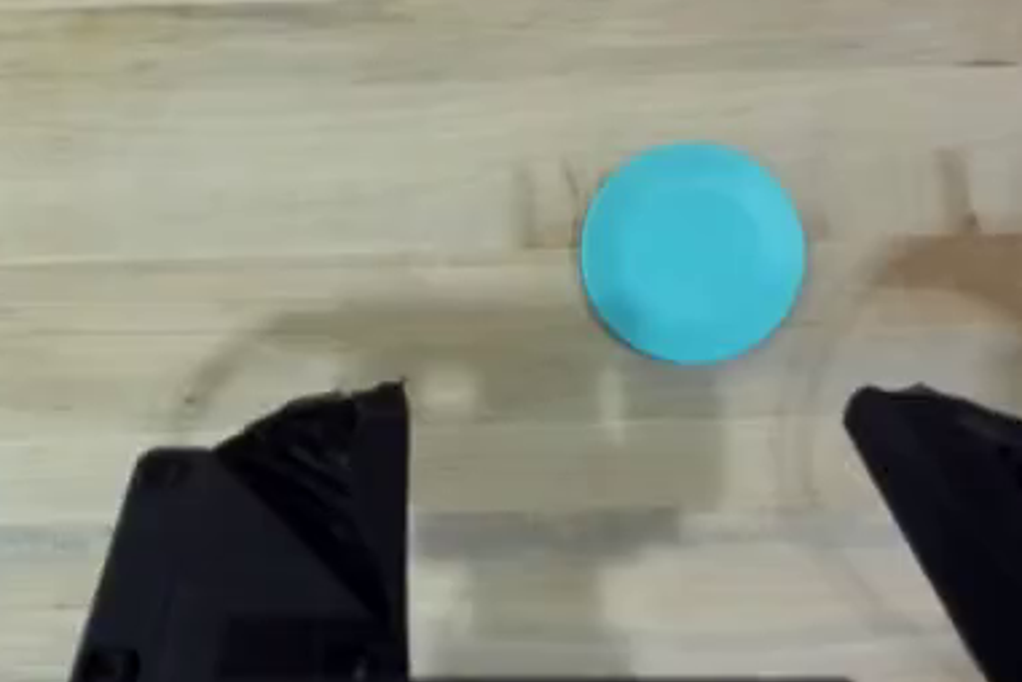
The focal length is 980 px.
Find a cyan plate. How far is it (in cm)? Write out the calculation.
Location: (693, 251)
Endpoints: (580, 253), (806, 253)
Span in pixels = 806 - 580 = 226 px
Physical span ≈ 11.5 cm
Distance from the camera = focal length × physical span / span in pixels = 980 × 11.5 / 226 = 49.9 cm
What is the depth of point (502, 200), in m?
0.52
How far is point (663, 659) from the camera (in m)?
0.50
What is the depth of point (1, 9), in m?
0.53
